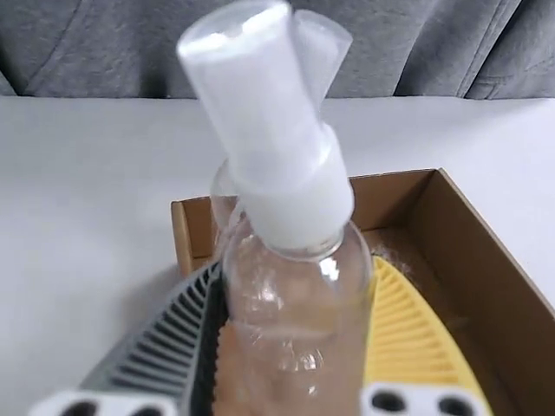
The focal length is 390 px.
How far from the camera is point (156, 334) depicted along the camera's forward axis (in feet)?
0.305

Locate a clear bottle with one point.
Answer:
(295, 294)

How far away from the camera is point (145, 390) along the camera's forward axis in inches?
3.13

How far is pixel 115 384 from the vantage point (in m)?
0.080

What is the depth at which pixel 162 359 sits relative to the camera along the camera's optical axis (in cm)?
8.7

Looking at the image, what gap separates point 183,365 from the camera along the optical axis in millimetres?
87

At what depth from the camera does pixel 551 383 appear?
20.8 centimetres

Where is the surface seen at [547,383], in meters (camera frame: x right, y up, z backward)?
(0.149, -0.096, -0.210)

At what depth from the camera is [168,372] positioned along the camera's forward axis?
8.4 cm

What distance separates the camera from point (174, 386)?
0.082 metres
